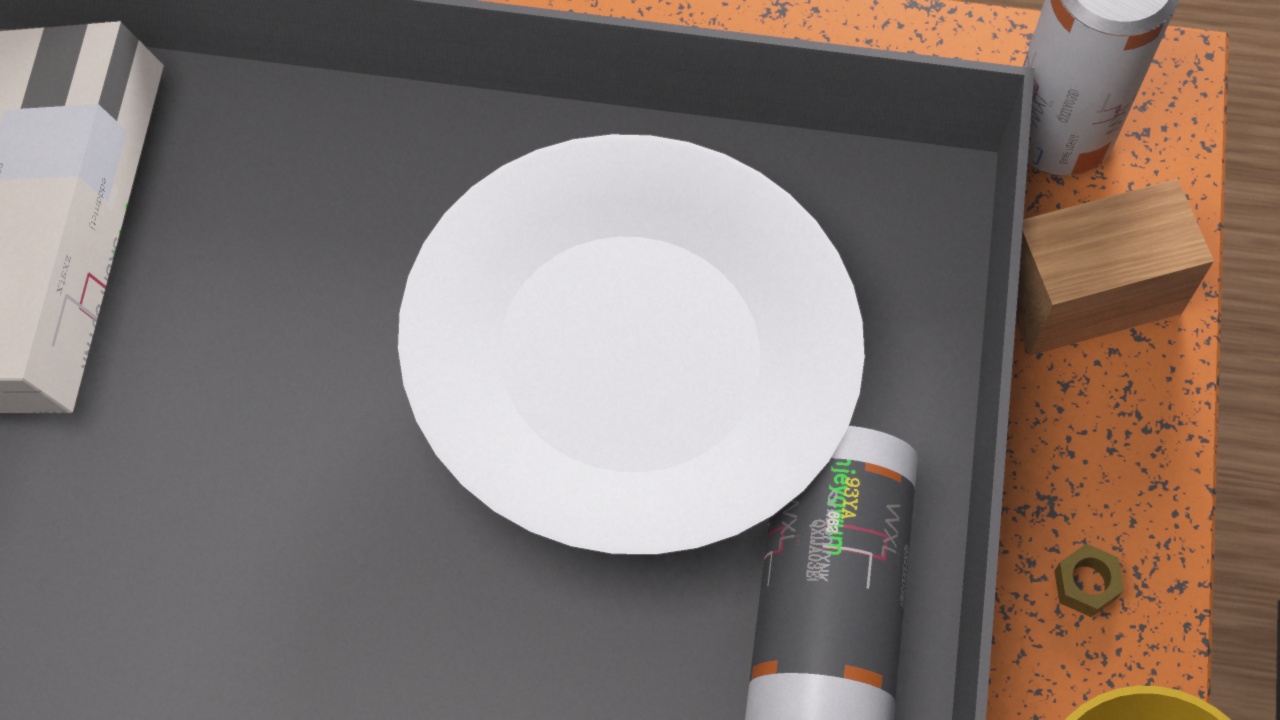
viewer distance to the nut at (1097,563) - 36 inches
viewer distance to pixel (294,9) - 38 inches
viewer distance to pixel (1122,300) - 36 inches
viewer distance to the block at (1108,266) - 36 inches
viewer distance to the plate at (631,344) - 35 inches
